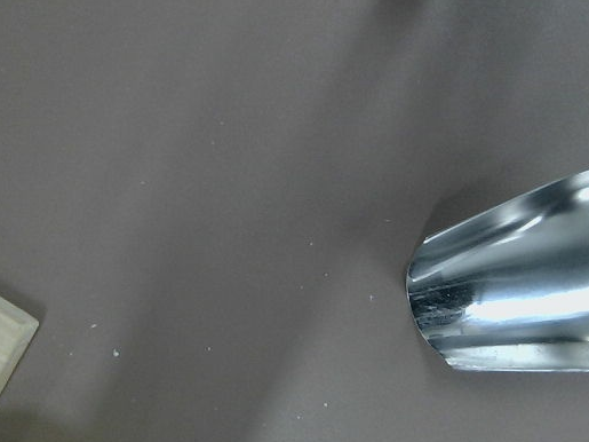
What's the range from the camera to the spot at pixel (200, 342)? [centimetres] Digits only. 29.5
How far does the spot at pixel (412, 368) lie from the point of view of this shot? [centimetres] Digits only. 28.6
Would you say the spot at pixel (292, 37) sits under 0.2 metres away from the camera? No
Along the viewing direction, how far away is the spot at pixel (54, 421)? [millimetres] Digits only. 298
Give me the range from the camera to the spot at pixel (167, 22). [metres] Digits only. 0.303
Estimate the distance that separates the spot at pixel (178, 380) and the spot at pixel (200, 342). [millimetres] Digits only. 24
